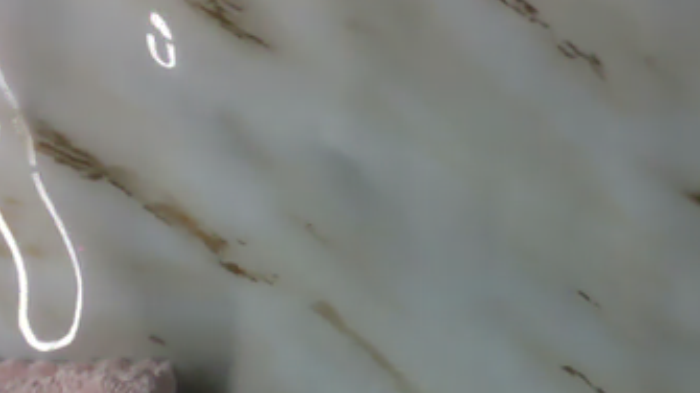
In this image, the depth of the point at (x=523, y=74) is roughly forty-three centimetres.
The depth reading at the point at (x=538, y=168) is forty-three centimetres.
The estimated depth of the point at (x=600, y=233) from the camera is forty-two centimetres.
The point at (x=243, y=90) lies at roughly forty-four centimetres from the camera.
